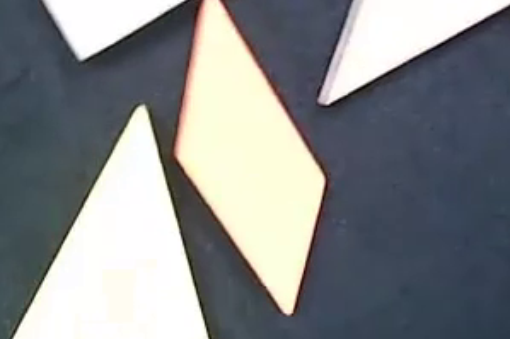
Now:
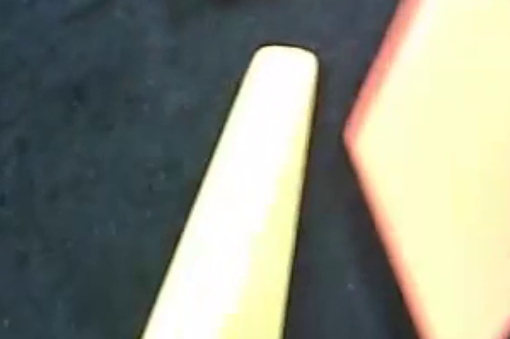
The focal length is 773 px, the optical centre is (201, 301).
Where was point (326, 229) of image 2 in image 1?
[183, 203]
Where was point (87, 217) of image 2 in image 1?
[29, 208]
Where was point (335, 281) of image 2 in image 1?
[194, 238]
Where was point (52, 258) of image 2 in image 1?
[8, 237]
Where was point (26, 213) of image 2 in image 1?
out of view
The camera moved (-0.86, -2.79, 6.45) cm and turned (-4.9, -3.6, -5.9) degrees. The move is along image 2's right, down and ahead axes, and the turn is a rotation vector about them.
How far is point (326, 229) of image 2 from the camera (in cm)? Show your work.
In image 1: (183, 203)
Lens distortion: small
Without the rotation = (183, 203) rotated by (4.9, 3.6, 5.9) degrees = (245, 136)
Parallax in y = 136 - 229 = -93 px
Pixels from centre = 136 - 301 = -165 px
Depth = (focal length * move down - pixels from centre * move ahead) / parallax = (773 * (-2.79) - (-165) * 6.45) / (-93) = (-2156.67 - (-1064.25)) / (-93) = -1092.42 / (-93) = 11.7 cm
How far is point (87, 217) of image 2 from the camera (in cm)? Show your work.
In image 1: (29, 208)
Lens distortion: small
Without the rotation = (29, 208) rotated by (4.9, 3.6, 5.9) degrees = (91, 127)
Parallax in y = 127 - 217 = -90 px
Pixels from centre = 127 - 301 = -174 px
Depth = (focal length * move down - pixels from centre * move ahead) / parallax = (773 * (-2.79) - (-174) * 6.45) / (-90) = (-2156.67 - (-1122.3)) / (-90) = -1034.37 / (-90) = 11.5 cm
